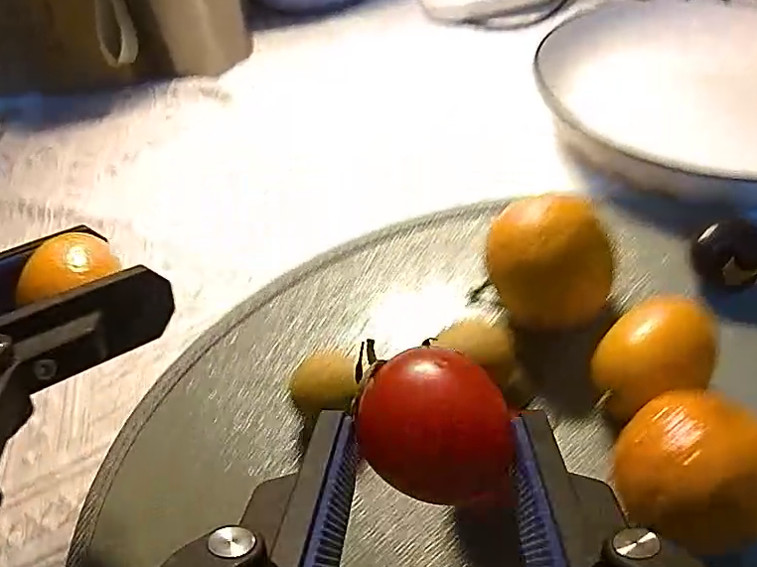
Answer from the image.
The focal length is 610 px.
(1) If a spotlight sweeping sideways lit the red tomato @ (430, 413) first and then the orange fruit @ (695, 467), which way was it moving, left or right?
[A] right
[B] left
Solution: [A] right
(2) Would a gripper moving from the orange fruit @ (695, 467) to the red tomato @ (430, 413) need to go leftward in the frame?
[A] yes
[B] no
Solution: [A] yes
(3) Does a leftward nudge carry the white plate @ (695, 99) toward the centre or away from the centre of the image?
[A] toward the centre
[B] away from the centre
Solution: [A] toward the centre
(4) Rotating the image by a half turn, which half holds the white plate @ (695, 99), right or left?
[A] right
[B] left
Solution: [B] left
